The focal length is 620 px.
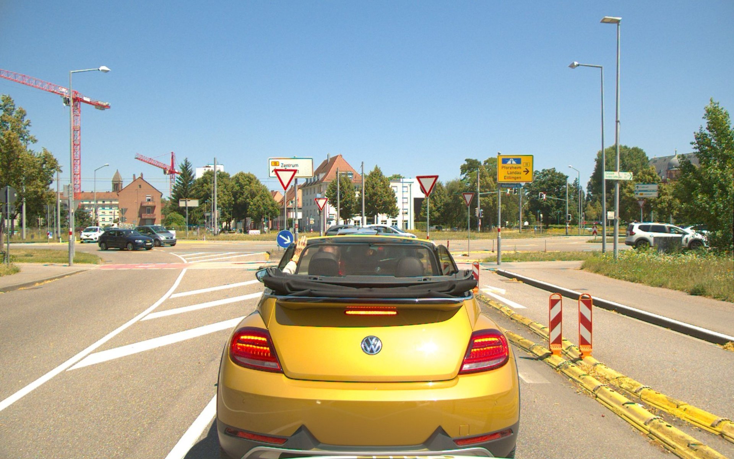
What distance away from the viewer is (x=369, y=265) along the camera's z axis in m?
4.62

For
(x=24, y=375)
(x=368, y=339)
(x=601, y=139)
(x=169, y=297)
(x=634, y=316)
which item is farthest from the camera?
(x=601, y=139)

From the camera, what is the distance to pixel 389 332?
332 cm

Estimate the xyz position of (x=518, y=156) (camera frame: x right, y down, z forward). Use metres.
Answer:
(6.05, -2.75, 25.71)

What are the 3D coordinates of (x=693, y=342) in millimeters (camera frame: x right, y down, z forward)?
(4452, 1543, 8581)

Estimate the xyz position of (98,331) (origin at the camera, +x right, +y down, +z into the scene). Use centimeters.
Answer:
(-426, 156, 957)

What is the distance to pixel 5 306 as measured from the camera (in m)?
13.5

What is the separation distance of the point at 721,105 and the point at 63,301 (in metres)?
23.6

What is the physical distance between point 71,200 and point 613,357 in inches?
1014

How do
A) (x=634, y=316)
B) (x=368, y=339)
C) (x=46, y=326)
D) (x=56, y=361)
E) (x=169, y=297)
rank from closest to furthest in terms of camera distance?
(x=368, y=339) < (x=56, y=361) < (x=46, y=326) < (x=634, y=316) < (x=169, y=297)

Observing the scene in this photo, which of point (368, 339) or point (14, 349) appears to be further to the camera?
point (14, 349)

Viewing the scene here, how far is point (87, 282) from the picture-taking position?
61.9 feet

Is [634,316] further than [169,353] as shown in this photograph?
Yes

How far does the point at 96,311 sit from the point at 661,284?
12683 mm

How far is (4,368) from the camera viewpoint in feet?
22.9

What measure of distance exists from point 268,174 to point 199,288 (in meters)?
9.39

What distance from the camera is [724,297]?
12287mm

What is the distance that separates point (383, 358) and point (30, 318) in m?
10.2

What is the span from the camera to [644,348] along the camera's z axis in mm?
8144

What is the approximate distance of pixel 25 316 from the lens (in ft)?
37.9

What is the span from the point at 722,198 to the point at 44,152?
3392cm

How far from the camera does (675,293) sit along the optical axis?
13.4 meters

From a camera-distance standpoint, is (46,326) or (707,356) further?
(46,326)
